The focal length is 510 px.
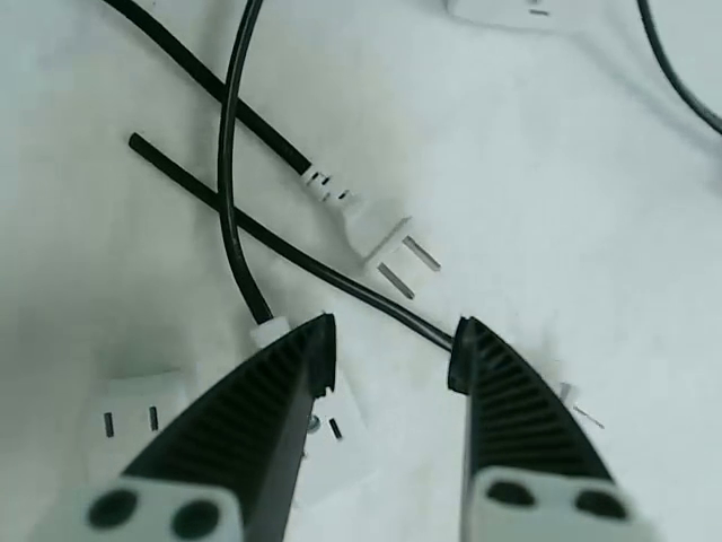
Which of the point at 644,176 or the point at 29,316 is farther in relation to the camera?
the point at 644,176

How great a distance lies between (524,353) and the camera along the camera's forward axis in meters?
0.182

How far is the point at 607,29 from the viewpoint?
0.610ft

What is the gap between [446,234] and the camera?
17.8 centimetres

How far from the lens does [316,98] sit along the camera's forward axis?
0.170m

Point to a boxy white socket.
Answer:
(129, 411)

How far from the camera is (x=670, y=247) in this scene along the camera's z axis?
0.189 metres

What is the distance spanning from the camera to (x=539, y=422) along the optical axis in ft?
0.305

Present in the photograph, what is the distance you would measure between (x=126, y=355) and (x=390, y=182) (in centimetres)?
10.1

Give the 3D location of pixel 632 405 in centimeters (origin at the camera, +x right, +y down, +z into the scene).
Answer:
(10.2, 5.2, 18.9)

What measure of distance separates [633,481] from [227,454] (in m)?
0.168

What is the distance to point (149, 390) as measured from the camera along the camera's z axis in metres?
0.157

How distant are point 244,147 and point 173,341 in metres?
0.066

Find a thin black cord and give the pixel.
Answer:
(372, 294)

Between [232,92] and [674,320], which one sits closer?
[232,92]

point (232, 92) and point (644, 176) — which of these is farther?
point (644, 176)

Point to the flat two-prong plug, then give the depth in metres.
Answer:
[377, 230], 0.173 metres

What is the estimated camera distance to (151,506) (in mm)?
73

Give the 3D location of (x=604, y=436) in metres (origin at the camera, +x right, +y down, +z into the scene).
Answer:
(0.091, 0.063, 0.187)

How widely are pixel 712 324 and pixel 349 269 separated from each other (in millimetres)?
140
